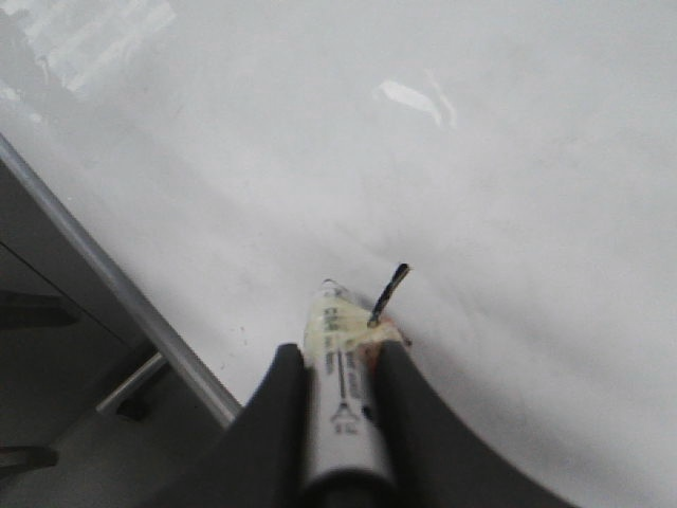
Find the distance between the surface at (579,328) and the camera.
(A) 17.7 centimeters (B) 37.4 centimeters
(A)
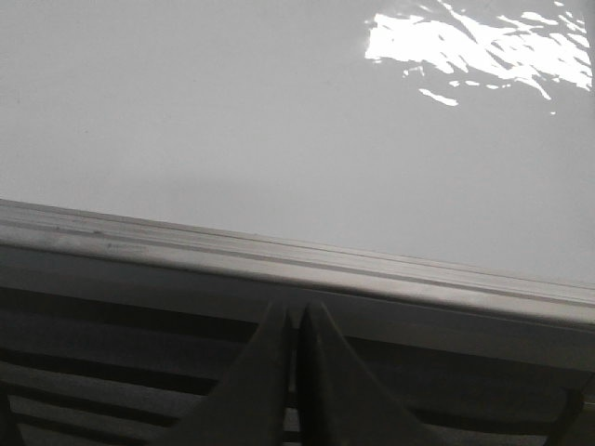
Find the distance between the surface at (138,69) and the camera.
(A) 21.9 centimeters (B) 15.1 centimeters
(A)
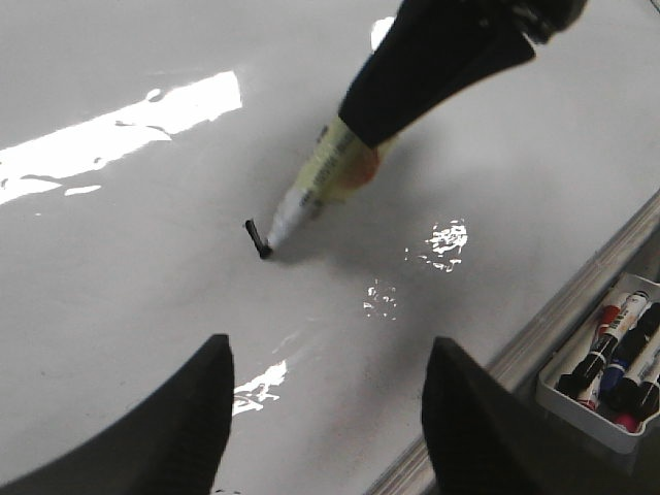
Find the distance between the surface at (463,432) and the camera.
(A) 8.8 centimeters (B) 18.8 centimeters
(A)
